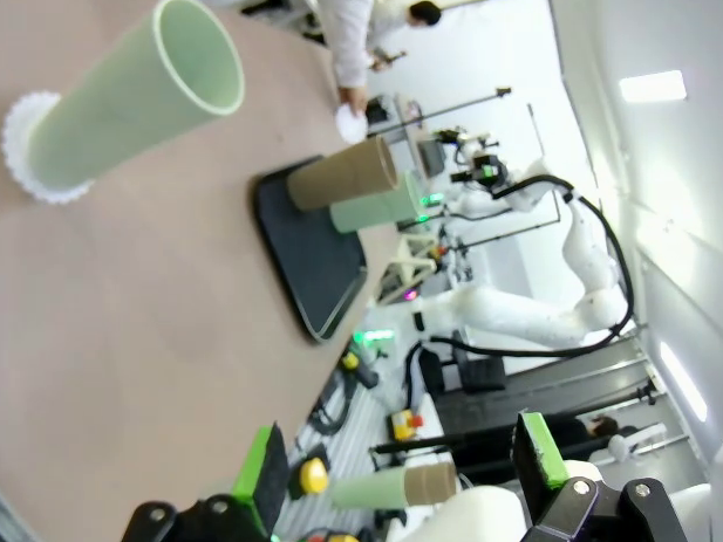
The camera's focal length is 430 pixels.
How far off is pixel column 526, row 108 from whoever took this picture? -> Roughly 11.0 ft
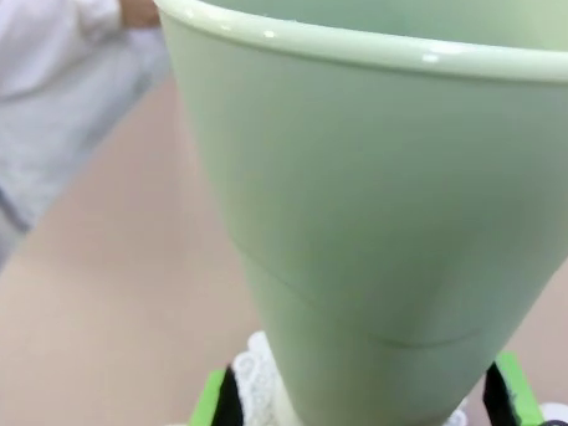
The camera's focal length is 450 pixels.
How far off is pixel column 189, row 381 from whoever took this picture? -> Roughly 0.6 ft
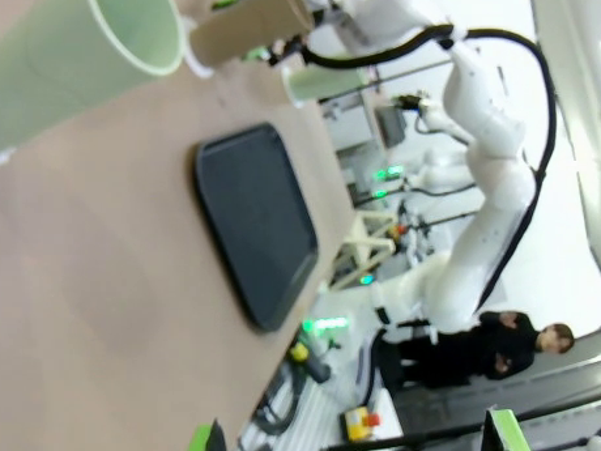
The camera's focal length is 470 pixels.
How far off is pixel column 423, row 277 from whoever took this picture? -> Roughly 3.6 ft
